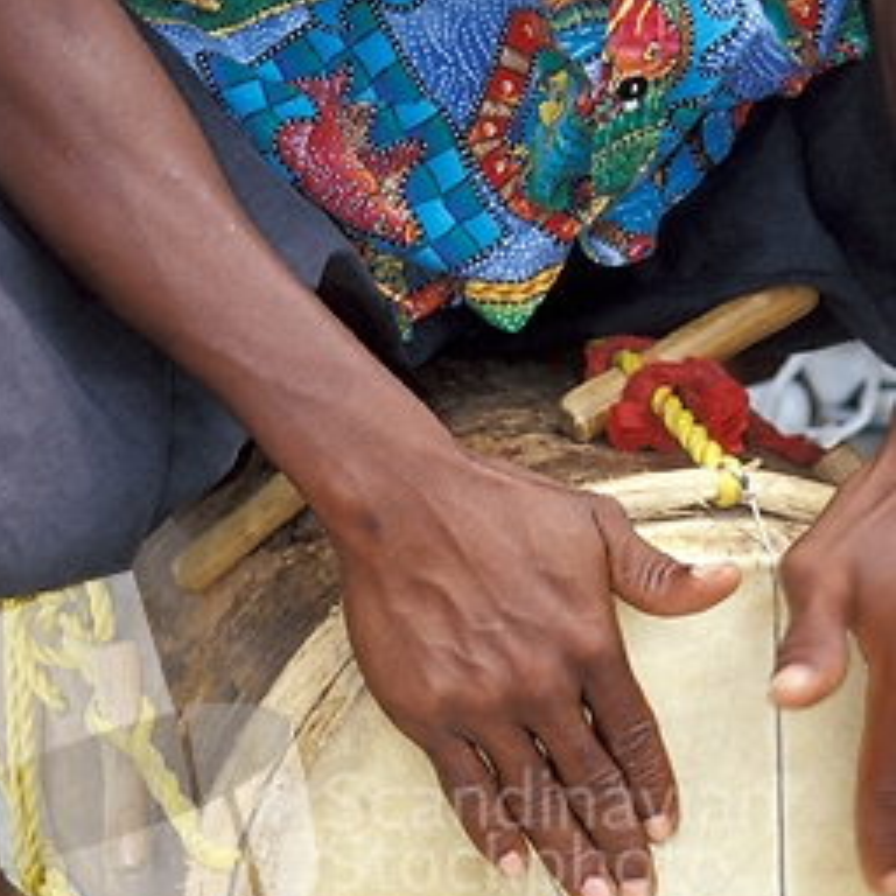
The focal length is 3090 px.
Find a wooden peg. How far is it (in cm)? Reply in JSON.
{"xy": [691, 344], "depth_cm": 138.3}
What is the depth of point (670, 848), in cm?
128.3
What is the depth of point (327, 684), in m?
1.258
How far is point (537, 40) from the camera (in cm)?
130.1
